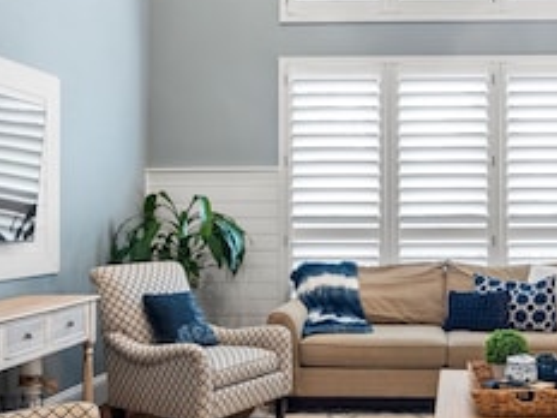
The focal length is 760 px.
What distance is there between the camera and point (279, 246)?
220 inches

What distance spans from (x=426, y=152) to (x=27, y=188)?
257cm

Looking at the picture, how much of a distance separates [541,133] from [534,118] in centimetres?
11

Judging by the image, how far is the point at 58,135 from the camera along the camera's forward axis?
15.1 ft

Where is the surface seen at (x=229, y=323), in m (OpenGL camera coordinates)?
(-0.31, -0.82, -5.68)

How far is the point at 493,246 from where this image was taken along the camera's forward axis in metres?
5.19

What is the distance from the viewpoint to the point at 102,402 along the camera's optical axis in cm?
503

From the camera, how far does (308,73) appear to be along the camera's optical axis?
18.2 feet

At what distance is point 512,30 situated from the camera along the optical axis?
5184mm

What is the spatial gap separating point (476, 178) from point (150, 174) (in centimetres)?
238

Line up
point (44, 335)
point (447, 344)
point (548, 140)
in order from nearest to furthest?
1. point (44, 335)
2. point (447, 344)
3. point (548, 140)

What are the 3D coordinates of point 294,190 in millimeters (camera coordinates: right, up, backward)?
(146, 130, -5574)

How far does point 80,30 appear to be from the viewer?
4.86m

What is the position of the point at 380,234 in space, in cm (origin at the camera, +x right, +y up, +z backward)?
(75, -18, -539)

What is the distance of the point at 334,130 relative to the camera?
548 centimetres

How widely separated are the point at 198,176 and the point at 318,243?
1.01 m

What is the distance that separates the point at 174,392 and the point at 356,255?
194 centimetres

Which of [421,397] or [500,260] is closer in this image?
[421,397]

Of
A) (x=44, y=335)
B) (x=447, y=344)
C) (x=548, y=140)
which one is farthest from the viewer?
(x=548, y=140)

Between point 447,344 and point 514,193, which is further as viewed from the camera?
point 514,193

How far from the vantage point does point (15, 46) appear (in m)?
4.23

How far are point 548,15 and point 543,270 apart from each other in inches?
72.1

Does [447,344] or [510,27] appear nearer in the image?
[447,344]
